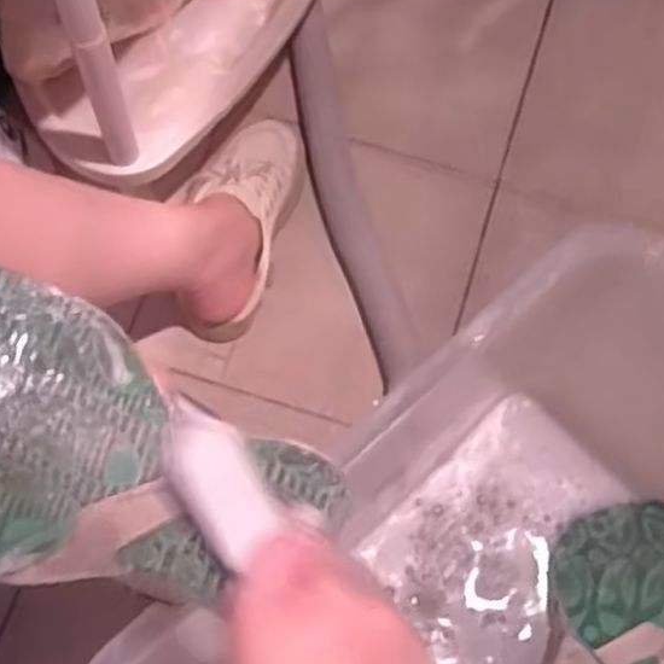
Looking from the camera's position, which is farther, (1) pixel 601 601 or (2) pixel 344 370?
(2) pixel 344 370

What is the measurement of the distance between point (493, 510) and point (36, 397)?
1.553ft

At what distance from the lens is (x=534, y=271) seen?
55.0 centimetres

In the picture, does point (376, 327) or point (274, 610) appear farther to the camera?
point (376, 327)

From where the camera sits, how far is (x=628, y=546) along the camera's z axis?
69.3cm

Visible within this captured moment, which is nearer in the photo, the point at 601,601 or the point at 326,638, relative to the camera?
the point at 326,638

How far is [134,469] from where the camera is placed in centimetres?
37.5

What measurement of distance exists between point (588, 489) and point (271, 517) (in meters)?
0.434

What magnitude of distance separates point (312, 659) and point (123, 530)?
0.094 m

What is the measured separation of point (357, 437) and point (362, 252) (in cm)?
40.5

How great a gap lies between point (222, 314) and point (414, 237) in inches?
8.74

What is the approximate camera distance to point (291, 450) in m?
0.429

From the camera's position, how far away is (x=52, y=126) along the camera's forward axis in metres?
0.814

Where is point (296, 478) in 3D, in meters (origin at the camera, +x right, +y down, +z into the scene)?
(-0.017, 0.071, 0.426)

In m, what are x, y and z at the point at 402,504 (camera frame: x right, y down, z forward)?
(0.059, 0.143, 0.735)

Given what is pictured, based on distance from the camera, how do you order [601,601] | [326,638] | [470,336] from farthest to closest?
[601,601]
[470,336]
[326,638]

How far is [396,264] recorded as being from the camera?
0.900 m

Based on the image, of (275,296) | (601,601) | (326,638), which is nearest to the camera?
(326,638)

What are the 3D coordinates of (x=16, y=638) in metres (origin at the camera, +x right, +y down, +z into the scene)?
(-0.270, 0.262, 0.754)

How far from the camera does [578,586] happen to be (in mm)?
687

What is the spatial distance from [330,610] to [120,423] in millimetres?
118

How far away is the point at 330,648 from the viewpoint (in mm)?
360

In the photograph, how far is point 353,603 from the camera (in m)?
0.368
